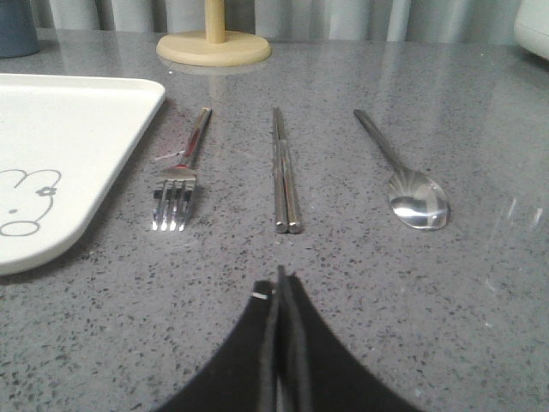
how do i move the hand so it points straight at the tray @ column 71, row 129, left/right and up/down
Answer:
Needs 6.5 inches left and 0.1 inches up to point at the tray @ column 71, row 129.
What side-to-side motion aligns the claw with the fork handle @ column 187, row 158?
Answer:
For the fork handle @ column 187, row 158: 2.6 inches left.
Forward distance along the gripper's pointing direction, fingertips to the spoon @ column 418, row 201?
Answer:
That'd be 6.1 inches.
I'm aiming for the spoon @ column 418, row 201: left or right from here?
Answer:
The spoon @ column 418, row 201? right.
Is the tray @ column 71, row 129 still farther away than 20 inches along the line the tool tip is pointing?
Answer:
No.
